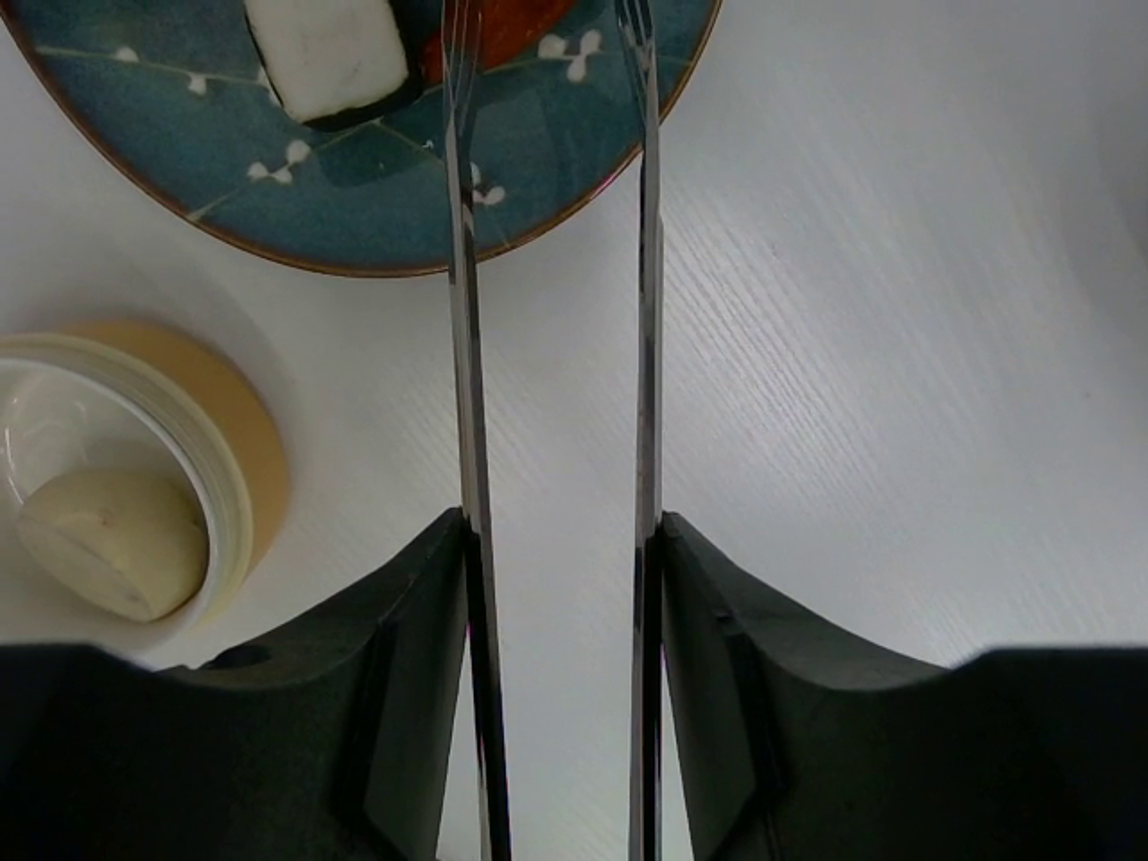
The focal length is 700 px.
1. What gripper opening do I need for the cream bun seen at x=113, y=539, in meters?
0.056
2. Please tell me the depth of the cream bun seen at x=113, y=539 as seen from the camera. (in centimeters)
21.7
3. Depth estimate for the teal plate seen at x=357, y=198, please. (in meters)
0.222
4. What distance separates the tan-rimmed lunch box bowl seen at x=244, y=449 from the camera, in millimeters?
239
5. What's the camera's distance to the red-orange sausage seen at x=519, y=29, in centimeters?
20.5
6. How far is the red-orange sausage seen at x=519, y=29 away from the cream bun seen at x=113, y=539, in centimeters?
20.0
